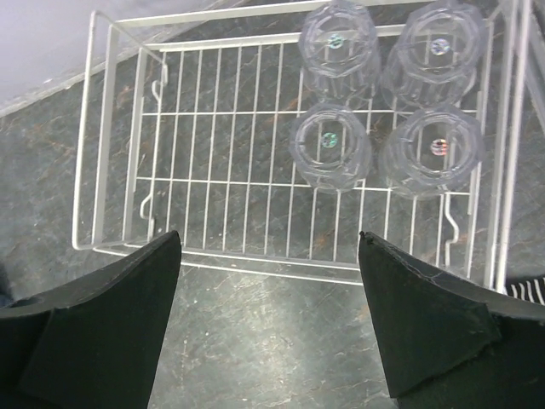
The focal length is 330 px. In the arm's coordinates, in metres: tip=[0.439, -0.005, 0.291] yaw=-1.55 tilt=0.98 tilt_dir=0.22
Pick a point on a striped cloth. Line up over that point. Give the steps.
Striped cloth: at (529, 290)
Going straight down, the gripper lands at: (329, 231)
Error right in the image ≈ 0.211 m
Error up in the image ≈ -0.060 m
Image right, in the arm's axes = (cos(yaw), sin(yaw)) = (cos(-1.55), sin(-1.55)) = (0.021, -1.000)
Image up, in the arm's axes = (-sin(yaw), cos(yaw)) = (1.000, 0.021)
Move = error right * image right + error up * image up = 0.211 * (0.021, -1.000) + (-0.060) * (1.000, 0.021) = (-0.056, -0.212) m
New position = tip + move = (0.439, -0.005) + (-0.056, -0.212) = (0.383, -0.217) m
Length of the move = sqrt((-0.056)^2 + (-0.212)^2) = 0.219 m
Lined up to begin with (within 0.02 m)? 0.219 >= 0.02, so no
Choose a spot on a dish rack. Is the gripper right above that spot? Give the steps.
Dish rack: at (182, 146)
Going straight down, the gripper lands at: (329, 231)
Error right in the image ≈ -0.204 m
Error up in the image ≈ 0.118 m
Image right, in the arm's axes = (cos(yaw), sin(yaw)) = (cos(-1.55), sin(-1.55)) = (0.021, -1.000)
Image up, in the arm's axes = (-sin(yaw), cos(yaw)) = (1.000, 0.021)
Move = error right * image right + error up * image up = -0.204 * (0.021, -1.000) + 0.118 * (1.000, 0.021) = (0.114, 0.206) m
New position = tip + move = (0.439, -0.005) + (0.114, 0.206) = (0.553, 0.201) m
Length of the move = sqrt(0.114^2 + 0.206^2) = 0.235 m
Lined up (within 0.02 m)? 0.235 >= 0.02, so no
